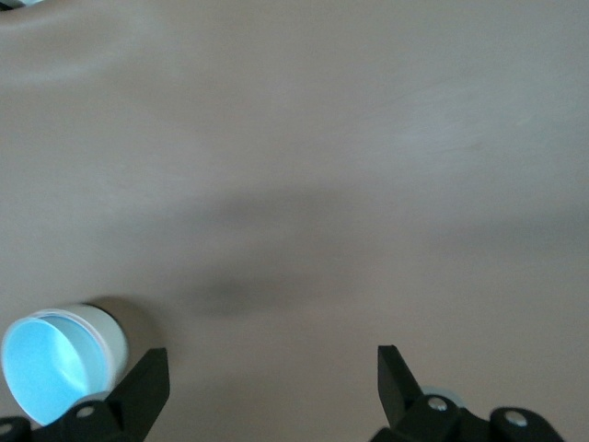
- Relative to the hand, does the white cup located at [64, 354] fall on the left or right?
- Left.
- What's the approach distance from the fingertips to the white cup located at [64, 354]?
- 23.2 cm.
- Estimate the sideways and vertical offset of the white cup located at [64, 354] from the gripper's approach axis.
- Left: 25.4 cm and down: 11.9 cm.
